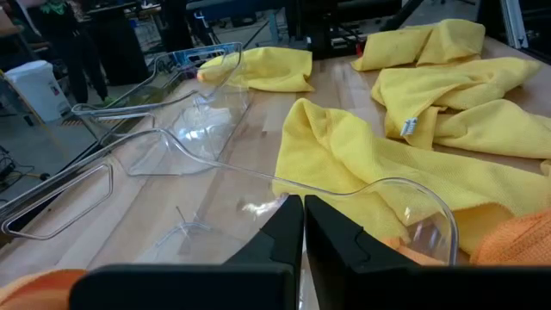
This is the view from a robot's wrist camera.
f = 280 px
how far is it point (348,256) to point (94,158)
Report lengths in cm.
=> 49.7 cm
Which one is closer up, point (118,27) or point (94,158)?
=> point (94,158)
Depth ordering question: point (249,266) in front of point (348,256) relative to the camera? True or false?
=> true
